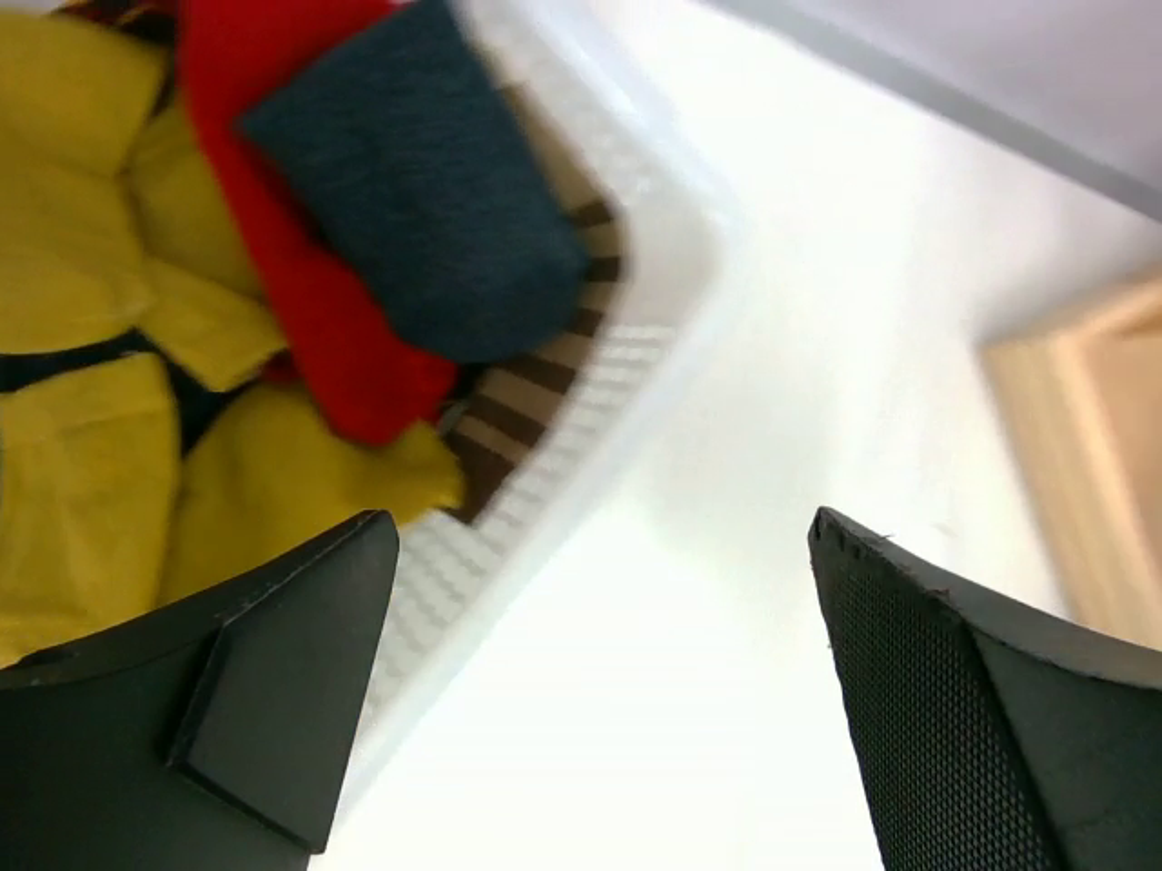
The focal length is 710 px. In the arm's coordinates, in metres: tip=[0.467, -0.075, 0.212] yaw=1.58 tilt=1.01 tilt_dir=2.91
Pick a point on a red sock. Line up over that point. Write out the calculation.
Red sock: at (373, 381)
Spot straight below the gripper: (495, 518)
Error right in the image ≈ -0.042 m
Error up in the image ≈ 0.047 m
Image right, in the arm's axes = (cos(yaw), sin(yaw)) = (cos(1.58), sin(1.58)) = (-0.009, 1.000)
Image up, in the arm's axes = (-sin(yaw), cos(yaw)) = (-1.000, -0.009)
Move = error right * image right + error up * image up = -0.042 * (-0.009, 1.000) + 0.047 * (-1.000, -0.009) = (-0.047, -0.042) m
Target = tip + move = (0.467, -0.075) + (-0.047, -0.042) = (0.420, -0.117) m
Distance to move = sqrt((-0.047)^2 + (-0.042)^2) = 0.063 m
Lined up to begin with (within 0.02 m)? 0.063 >= 0.02, so no
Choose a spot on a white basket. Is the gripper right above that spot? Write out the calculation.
White basket: at (462, 572)
Spot straight below the gripper: (495, 518)
Error right in the image ≈ -0.011 m
Error up in the image ≈ -0.019 m
Image right, in the arm's axes = (cos(yaw), sin(yaw)) = (cos(1.58), sin(1.58)) = (-0.009, 1.000)
Image up, in the arm's axes = (-sin(yaw), cos(yaw)) = (-1.000, -0.009)
Move = error right * image right + error up * image up = -0.011 * (-0.009, 1.000) + (-0.019) * (-1.000, -0.009) = (0.019, -0.011) m
Target = tip + move = (0.467, -0.075) + (0.019, -0.011) = (0.486, -0.086) m
Distance to move = sqrt(0.019^2 + (-0.011)^2) = 0.022 m
Lined up (within 0.02 m)? 0.022 >= 0.02, so no
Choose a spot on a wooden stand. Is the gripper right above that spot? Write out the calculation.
Wooden stand: at (1079, 381)
Spot straight below the gripper: (495, 518)
Error right in the image ≈ 0.330 m
Error up in the image ≈ 0.070 m
Image right, in the arm's axes = (cos(yaw), sin(yaw)) = (cos(1.58), sin(1.58)) = (-0.009, 1.000)
Image up, in the arm's axes = (-sin(yaw), cos(yaw)) = (-1.000, -0.009)
Move = error right * image right + error up * image up = 0.330 * (-0.009, 1.000) + 0.070 * (-1.000, -0.009) = (-0.073, 0.329) m
Target = tip + move = (0.467, -0.075) + (-0.073, 0.329) = (0.394, 0.254) m
Distance to move = sqrt((-0.073)^2 + 0.329^2) = 0.337 m
Lined up (within 0.02 m)? 0.337 >= 0.02, so no
